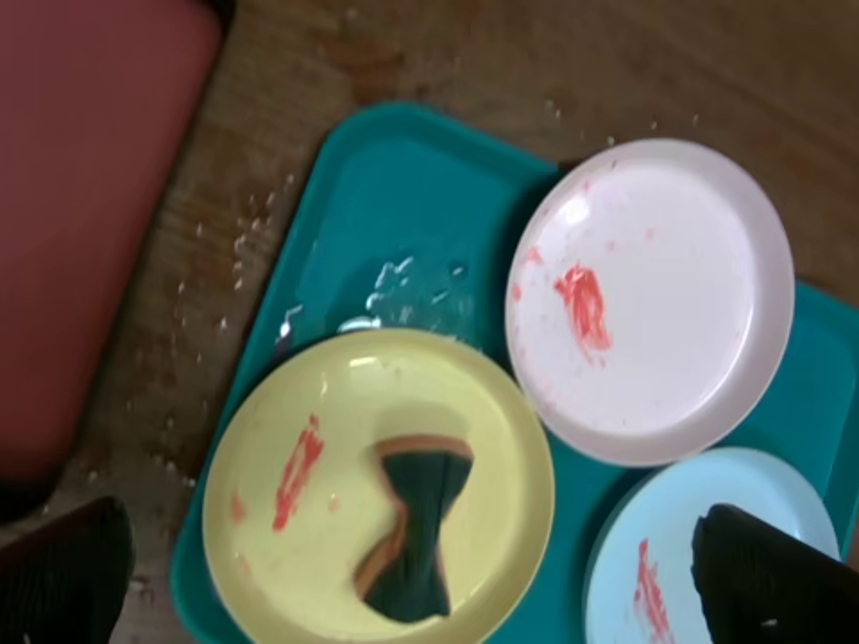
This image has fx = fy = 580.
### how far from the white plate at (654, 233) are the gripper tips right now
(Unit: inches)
12.0 in.

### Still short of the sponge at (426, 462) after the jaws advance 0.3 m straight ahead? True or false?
False.

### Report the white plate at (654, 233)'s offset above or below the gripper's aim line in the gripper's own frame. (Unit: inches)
1.3 in down.

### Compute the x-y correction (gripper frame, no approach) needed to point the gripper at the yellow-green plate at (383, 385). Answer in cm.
1.7 cm left; 9.9 cm down.

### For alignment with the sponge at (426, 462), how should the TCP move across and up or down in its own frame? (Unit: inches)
0.3 in right; 4.9 in down.

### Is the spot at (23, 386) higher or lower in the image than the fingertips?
Higher.

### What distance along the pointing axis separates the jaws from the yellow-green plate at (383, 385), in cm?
20.2 cm.

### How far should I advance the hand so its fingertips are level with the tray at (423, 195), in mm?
253 mm.

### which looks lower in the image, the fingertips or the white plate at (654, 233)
The fingertips.

